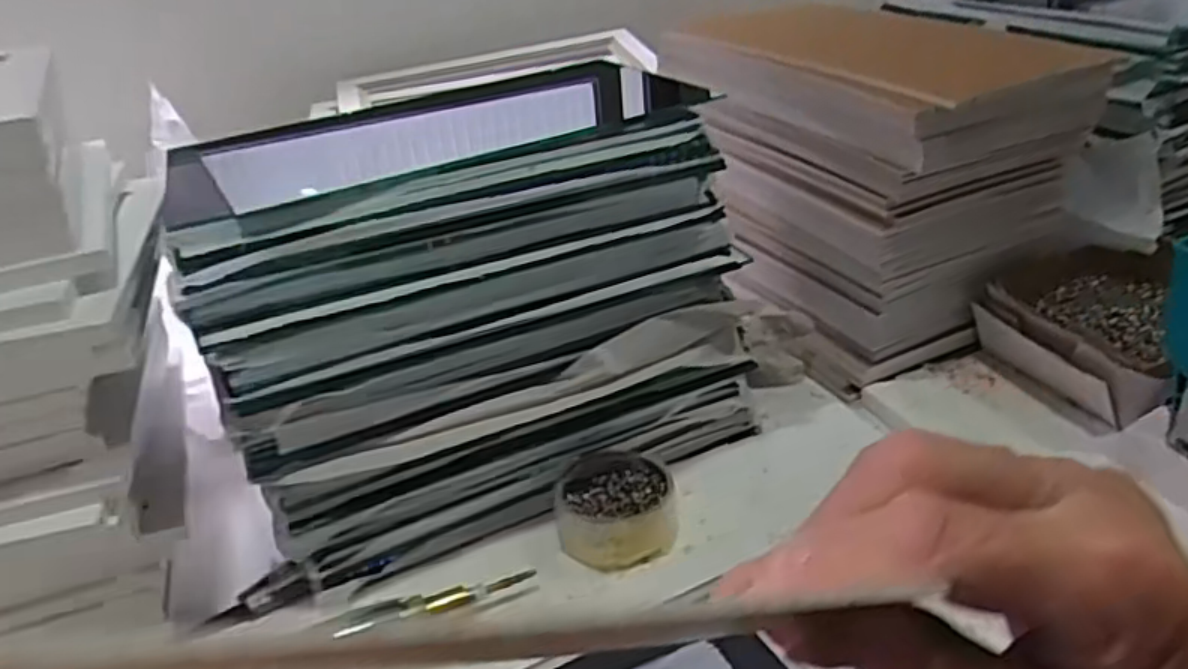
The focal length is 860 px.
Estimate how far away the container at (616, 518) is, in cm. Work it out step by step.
Endpoints: (554, 510), (677, 510)
Real size ≈ 8.7 cm
Size in pixels = 677 - 554 = 123 px
Distance = focal length * real size / size in pixels = 860 * 8.7 / 123 = 60.8 cm
